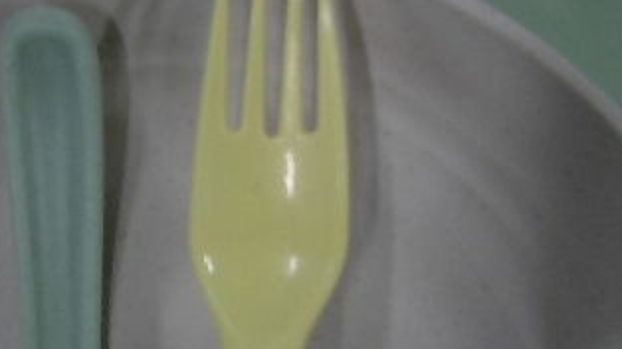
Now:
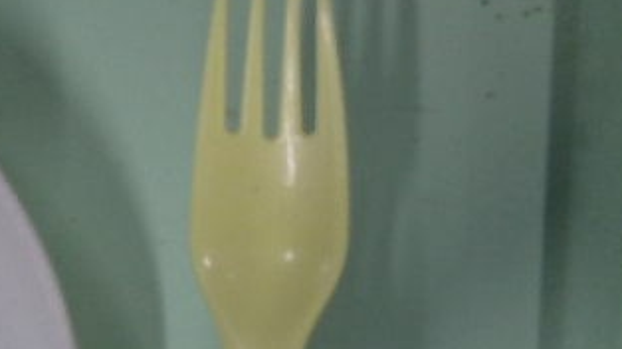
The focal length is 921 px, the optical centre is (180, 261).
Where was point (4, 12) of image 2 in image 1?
[575, 13]
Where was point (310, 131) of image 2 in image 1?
moved
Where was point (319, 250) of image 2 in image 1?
moved
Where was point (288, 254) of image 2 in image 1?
moved
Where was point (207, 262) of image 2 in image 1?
moved
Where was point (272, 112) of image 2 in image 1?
moved
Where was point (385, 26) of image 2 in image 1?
out of view
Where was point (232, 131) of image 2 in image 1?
moved
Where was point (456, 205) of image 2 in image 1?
out of view
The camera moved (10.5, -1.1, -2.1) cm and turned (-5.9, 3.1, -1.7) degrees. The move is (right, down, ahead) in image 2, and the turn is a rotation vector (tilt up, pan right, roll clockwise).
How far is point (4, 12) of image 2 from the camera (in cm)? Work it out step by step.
Same point in image 1: (575, 13)
Lens distortion: small
Without the rotation = (575, 13) rotated by (5.9, -3.1, 1.7) degrees = (538, -74)
Disparity in x = 538 − 4 = 534 px
Pixels from centre = 538 − 180 = 358 px
Depth = (focal length × move right − pixels from centre × move ahead) / disparity = (921 × 10.5 − 358 × (-2.1)) / 534 = (9670.5 − (-751.8)) / 534 = 10422.3 / 534 = 19.5 cm
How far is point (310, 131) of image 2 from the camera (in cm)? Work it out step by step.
Same point in image 1: it moved, so can't triangulate
Depth ≈ 17.6 cm
